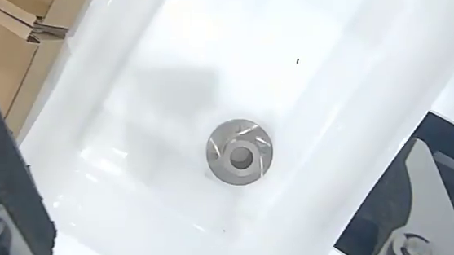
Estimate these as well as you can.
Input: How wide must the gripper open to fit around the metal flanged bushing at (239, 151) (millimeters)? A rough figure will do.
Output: 56 millimeters
